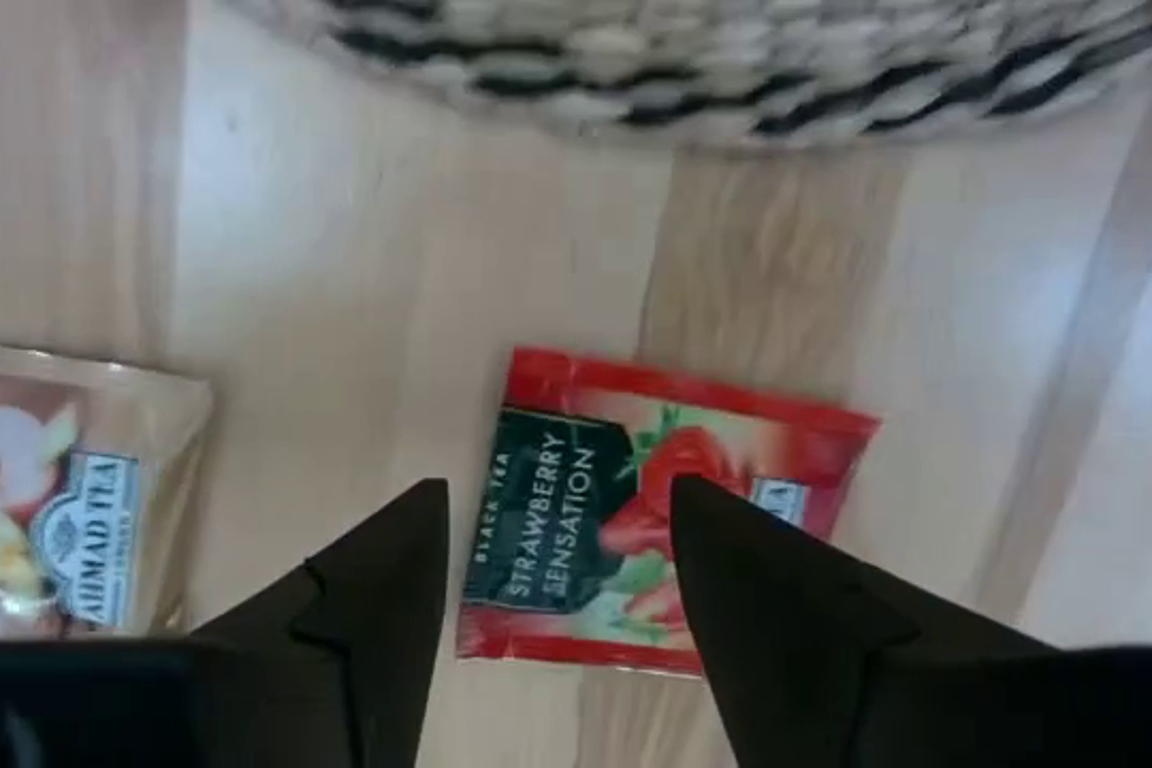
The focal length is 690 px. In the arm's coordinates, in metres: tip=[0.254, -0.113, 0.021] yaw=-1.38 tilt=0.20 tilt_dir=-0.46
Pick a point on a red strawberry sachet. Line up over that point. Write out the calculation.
Red strawberry sachet: at (613, 427)
Where the gripper would land: (541, 470)
Offset right in the picture ~ 0.015 m
Offset up in the picture ~ 0.007 m
Picture right, in the arm's axes = (cos(yaw), sin(yaw)) = (cos(-1.38), sin(-1.38)) = (0.190, -0.982)
Picture up, in the arm's axes = (-sin(yaw), cos(yaw)) = (0.982, 0.190)
Move = offset right * picture right + offset up * picture up = 0.015 * (0.190, -0.982) + 0.007 * (0.982, 0.190) = (0.010, -0.013) m
Target = tip + move = (0.254, -0.113) + (0.010, -0.013) = (0.264, -0.126) m
Distance to move = sqrt(0.010**2 + (-0.013)**2) = 0.016 m
Lined up before moving (within 0.02 m)? 0.016 < 0.02, so yes
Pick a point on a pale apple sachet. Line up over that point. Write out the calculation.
Pale apple sachet: at (7, 457)
Where the gripper would land: (541, 470)
Offset right in the picture ~ -0.096 m
Offset up in the picture ~ 0.005 m
Picture right, in the arm's axes = (cos(yaw), sin(yaw)) = (cos(-1.38), sin(-1.38)) = (0.190, -0.982)
Picture up, in the arm's axes = (-sin(yaw), cos(yaw)) = (0.982, 0.190)
Move = offset right * picture right + offset up * picture up = -0.096 * (0.190, -0.982) + 0.005 * (0.982, 0.190) = (-0.013, 0.095) m
Target = tip + move = (0.254, -0.113) + (-0.013, 0.095) = (0.241, -0.018) m
Distance to move = sqrt((-0.013)**2 + 0.095**2) = 0.096 m
Lined up before moving (within 0.02 m)? 0.096 >= 0.02, so no
